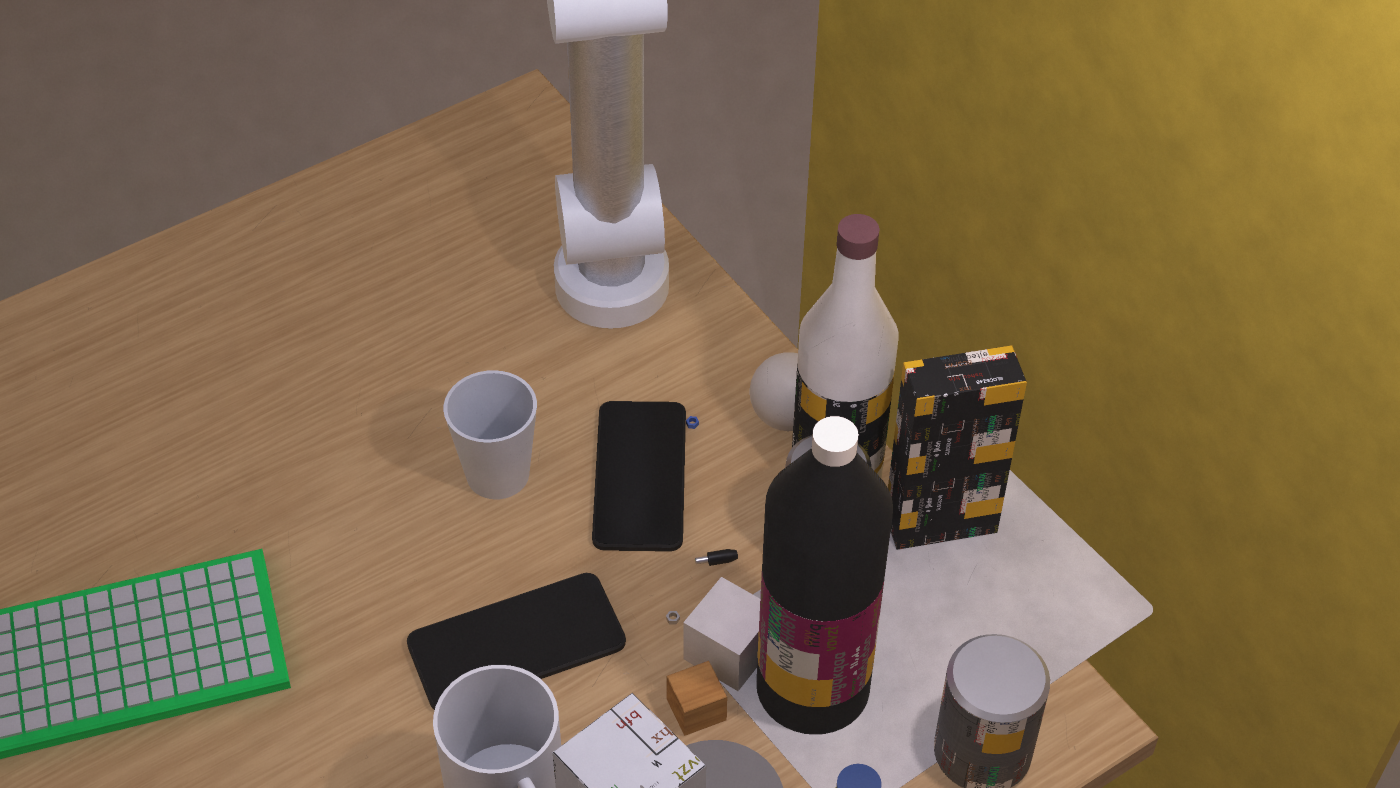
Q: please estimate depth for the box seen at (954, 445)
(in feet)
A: 5.3 feet.
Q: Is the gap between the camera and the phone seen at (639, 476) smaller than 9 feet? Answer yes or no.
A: Yes.
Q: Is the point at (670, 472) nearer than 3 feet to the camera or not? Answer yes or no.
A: No.
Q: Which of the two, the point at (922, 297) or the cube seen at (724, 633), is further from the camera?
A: The point at (922, 297).
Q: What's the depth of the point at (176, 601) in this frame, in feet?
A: 5.4 feet.
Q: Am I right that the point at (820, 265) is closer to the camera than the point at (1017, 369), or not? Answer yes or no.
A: No.
